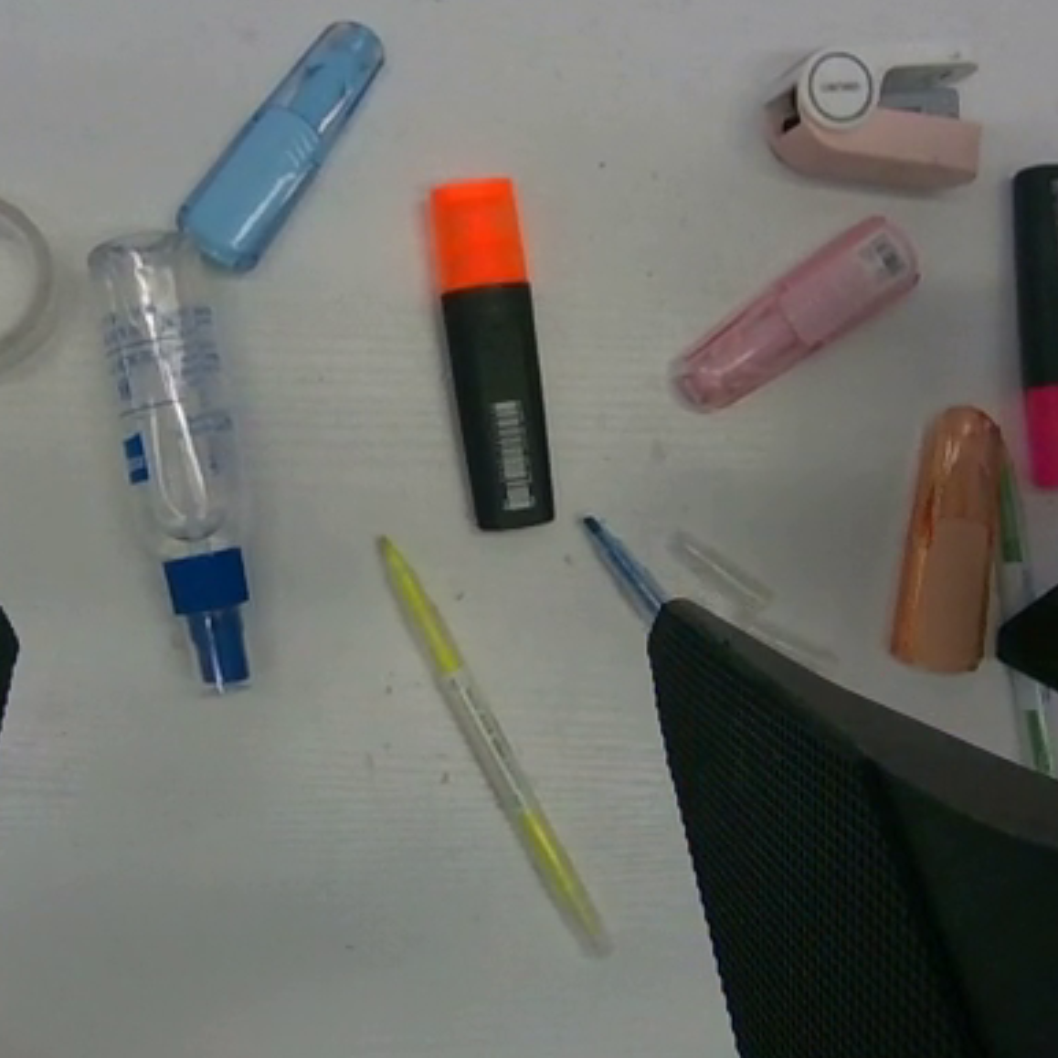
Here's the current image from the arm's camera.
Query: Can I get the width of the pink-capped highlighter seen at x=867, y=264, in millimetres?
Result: 25 millimetres
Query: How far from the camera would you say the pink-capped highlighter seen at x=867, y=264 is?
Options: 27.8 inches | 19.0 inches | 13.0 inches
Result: 13.0 inches
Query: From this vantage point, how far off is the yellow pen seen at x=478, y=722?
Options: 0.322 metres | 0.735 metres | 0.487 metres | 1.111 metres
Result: 0.322 metres
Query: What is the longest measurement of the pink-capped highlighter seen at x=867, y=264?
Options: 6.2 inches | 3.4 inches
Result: 3.4 inches
